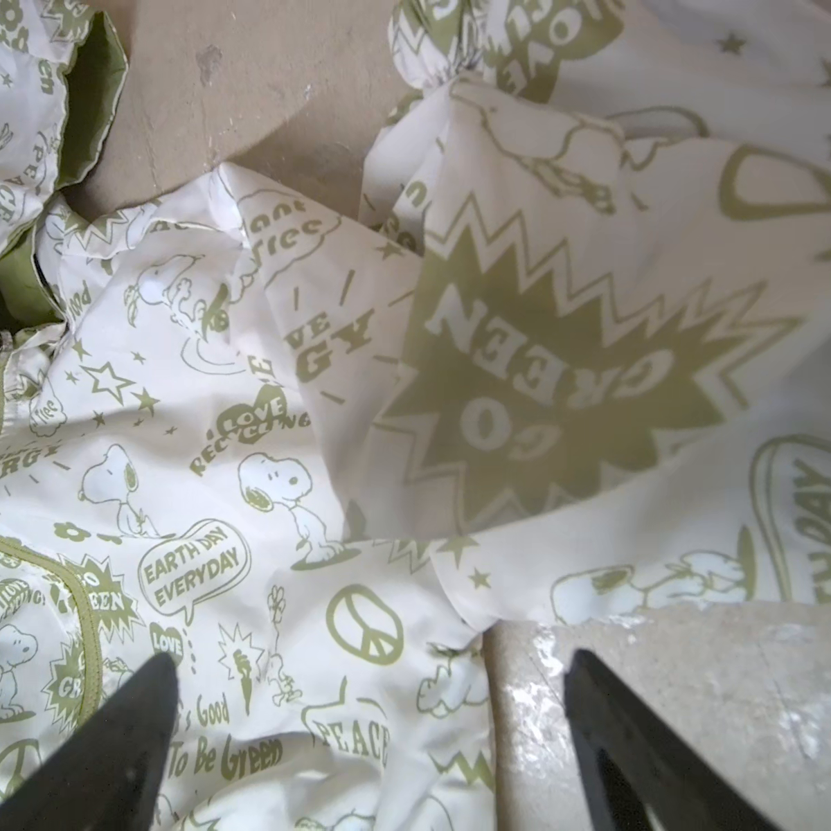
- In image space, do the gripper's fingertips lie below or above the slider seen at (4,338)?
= below
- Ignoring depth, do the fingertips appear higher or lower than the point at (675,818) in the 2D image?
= higher
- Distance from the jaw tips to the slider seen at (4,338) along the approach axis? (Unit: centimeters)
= 18.1
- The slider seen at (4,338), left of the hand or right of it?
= left
